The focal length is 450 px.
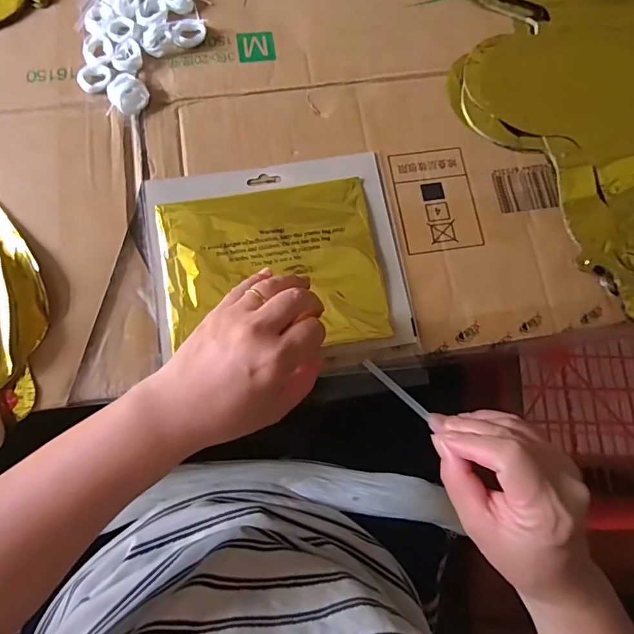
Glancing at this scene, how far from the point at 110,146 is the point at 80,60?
9.3 centimetres

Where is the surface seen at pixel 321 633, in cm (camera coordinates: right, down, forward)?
(0.2, 19.7, 30.2)

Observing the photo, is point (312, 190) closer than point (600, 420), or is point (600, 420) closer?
point (312, 190)

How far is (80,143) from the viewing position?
356mm

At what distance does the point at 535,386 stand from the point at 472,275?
482mm

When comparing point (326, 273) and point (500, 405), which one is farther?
point (500, 405)

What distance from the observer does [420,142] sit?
382 mm

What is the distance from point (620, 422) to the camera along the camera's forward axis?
2.519ft

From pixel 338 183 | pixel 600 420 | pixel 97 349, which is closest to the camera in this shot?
pixel 97 349

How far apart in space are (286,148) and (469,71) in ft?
0.603

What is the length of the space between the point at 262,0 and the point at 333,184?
8.19 inches

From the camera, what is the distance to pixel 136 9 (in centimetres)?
37.9

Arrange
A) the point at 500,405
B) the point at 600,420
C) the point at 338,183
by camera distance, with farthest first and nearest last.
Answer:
the point at 600,420 → the point at 500,405 → the point at 338,183

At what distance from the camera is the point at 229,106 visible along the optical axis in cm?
37.4

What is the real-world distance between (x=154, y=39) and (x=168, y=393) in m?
0.313

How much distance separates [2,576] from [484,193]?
0.412 meters

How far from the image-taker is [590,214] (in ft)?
1.227

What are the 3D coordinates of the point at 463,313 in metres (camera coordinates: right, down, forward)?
(0.116, -0.005, 0.363)

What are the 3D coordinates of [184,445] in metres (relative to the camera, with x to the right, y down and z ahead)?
(-0.078, 0.074, 0.266)

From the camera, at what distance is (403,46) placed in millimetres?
399

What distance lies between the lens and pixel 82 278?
1.106 feet

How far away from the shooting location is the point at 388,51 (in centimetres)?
39.8
